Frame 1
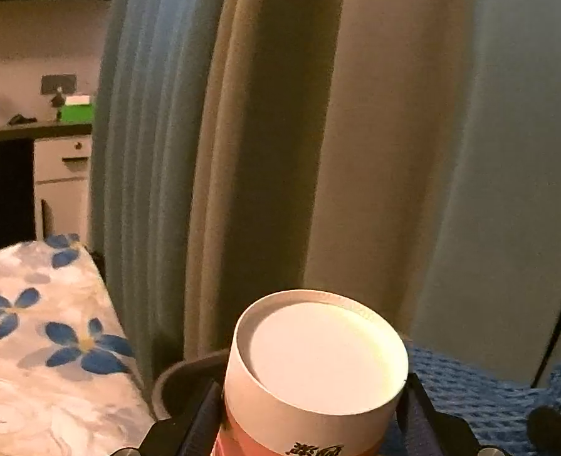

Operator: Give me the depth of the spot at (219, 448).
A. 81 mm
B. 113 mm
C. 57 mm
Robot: B. 113 mm
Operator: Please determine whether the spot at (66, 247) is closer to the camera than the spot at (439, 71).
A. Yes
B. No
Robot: B. No
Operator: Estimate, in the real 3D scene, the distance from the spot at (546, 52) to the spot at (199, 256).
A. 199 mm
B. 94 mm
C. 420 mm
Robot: C. 420 mm
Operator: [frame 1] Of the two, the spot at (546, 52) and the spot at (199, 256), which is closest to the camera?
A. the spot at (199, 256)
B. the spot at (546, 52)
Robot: B. the spot at (546, 52)
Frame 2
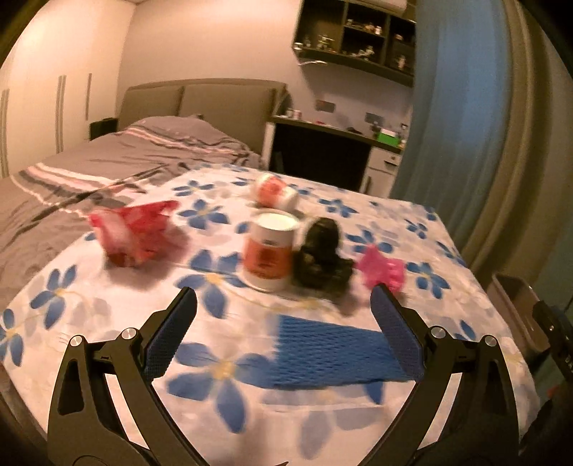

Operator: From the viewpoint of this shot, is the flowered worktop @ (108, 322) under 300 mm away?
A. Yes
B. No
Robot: A. Yes
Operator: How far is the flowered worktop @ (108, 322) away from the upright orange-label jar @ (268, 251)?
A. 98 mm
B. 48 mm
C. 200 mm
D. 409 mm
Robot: C. 200 mm
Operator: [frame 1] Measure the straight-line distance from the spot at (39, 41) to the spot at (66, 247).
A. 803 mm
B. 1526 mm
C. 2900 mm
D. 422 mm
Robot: B. 1526 mm
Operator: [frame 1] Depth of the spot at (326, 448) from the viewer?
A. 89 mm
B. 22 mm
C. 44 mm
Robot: A. 89 mm
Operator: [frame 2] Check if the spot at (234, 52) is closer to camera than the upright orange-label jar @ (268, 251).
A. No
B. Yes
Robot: A. No
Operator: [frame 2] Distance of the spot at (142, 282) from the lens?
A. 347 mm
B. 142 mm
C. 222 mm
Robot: C. 222 mm
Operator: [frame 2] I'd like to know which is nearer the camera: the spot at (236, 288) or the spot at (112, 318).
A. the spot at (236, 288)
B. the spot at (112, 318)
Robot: B. the spot at (112, 318)
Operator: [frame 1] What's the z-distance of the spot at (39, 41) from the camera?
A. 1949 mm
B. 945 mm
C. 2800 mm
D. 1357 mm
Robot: D. 1357 mm
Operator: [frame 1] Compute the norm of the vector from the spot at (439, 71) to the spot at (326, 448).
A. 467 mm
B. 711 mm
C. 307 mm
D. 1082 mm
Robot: C. 307 mm
